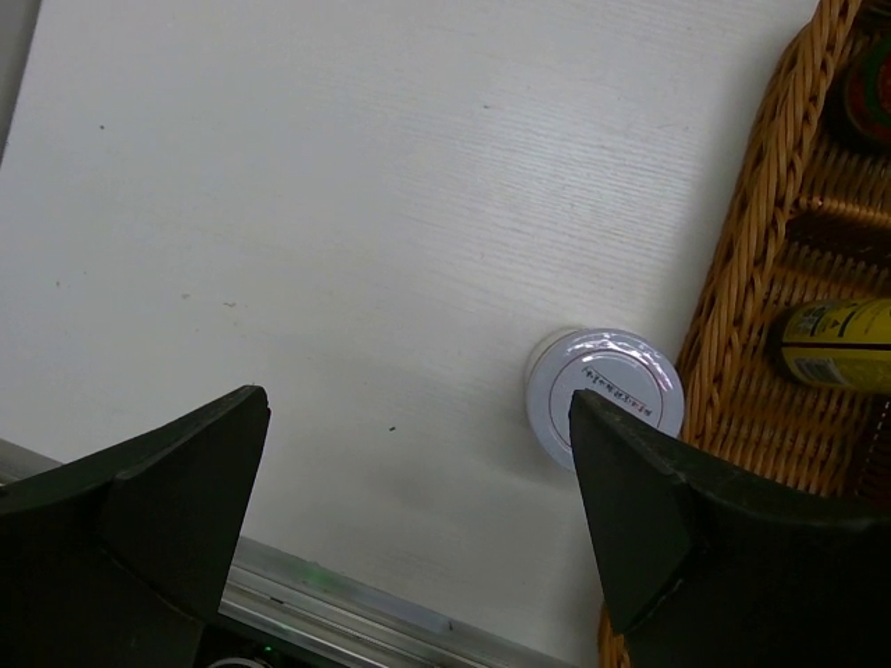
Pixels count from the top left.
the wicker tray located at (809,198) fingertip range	20.8 centimetres
